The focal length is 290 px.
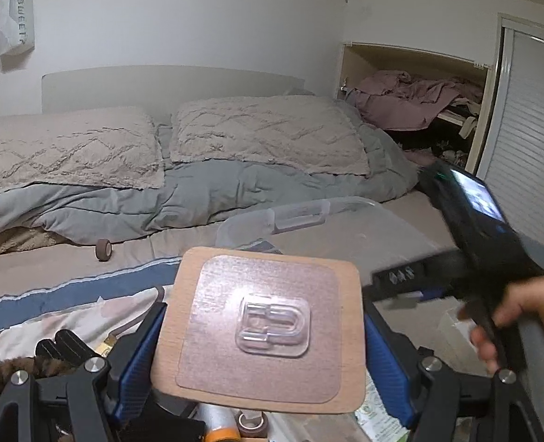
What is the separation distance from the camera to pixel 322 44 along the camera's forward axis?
1.269 meters

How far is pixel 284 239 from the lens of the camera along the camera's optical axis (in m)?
0.422

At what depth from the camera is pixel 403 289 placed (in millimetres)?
196

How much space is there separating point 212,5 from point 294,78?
544mm

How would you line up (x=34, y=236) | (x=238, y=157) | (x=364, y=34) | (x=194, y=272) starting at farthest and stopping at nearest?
(x=364, y=34)
(x=238, y=157)
(x=34, y=236)
(x=194, y=272)

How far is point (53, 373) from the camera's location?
0.233 metres

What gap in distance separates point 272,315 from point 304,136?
907 mm

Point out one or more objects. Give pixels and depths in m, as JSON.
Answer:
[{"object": "bed", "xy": [30, 266], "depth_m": 0.484}]

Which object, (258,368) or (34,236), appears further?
(34,236)

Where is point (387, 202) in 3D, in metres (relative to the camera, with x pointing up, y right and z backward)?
(0.072, 0.436, -1.021)

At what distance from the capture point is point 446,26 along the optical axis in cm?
81.7

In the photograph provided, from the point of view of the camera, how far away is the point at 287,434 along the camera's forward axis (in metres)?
0.297

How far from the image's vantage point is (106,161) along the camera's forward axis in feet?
2.056

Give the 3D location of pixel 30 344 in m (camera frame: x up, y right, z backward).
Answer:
(-0.188, -0.373, -0.293)

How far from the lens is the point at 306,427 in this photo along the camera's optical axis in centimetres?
26.1

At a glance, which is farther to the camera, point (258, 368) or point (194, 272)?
point (194, 272)

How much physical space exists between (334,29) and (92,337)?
5.341 ft

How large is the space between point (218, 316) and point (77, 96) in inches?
44.35
